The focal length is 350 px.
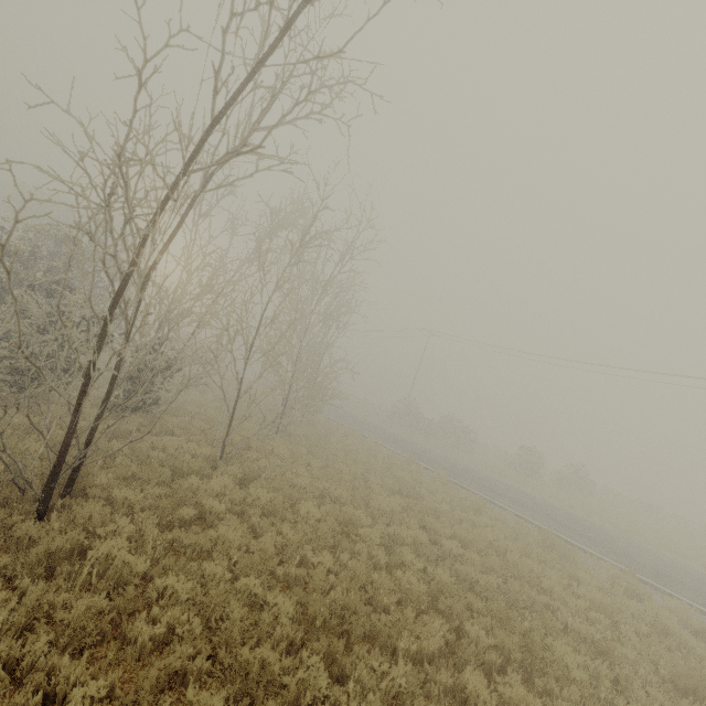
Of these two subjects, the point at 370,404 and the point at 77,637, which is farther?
the point at 370,404

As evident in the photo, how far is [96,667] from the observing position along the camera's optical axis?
3.94 m

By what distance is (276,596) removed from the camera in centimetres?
583

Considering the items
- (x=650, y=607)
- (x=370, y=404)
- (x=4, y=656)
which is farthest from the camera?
(x=370, y=404)

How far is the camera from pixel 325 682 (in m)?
4.11

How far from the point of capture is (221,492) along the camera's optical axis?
8.89 m

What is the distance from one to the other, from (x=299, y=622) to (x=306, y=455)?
9.67 meters

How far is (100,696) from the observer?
142 inches

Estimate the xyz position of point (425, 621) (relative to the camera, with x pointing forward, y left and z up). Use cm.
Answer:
(591, -121, -449)

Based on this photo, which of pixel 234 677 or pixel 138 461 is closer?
pixel 234 677

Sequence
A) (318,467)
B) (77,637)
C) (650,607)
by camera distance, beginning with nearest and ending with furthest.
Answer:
(77,637)
(650,607)
(318,467)

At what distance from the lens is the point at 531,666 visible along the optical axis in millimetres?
6152

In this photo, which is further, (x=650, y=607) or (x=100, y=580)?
(x=650, y=607)

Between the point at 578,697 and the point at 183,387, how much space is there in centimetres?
928

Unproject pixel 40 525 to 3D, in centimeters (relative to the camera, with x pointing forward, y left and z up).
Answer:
(525, 465, -257)

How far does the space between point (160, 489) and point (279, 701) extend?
5.56 meters

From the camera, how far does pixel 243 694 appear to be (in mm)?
4203

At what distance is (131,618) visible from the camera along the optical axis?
479cm

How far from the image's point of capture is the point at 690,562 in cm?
1856

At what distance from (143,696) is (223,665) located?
109 centimetres

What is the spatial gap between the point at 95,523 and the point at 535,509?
62.9 feet
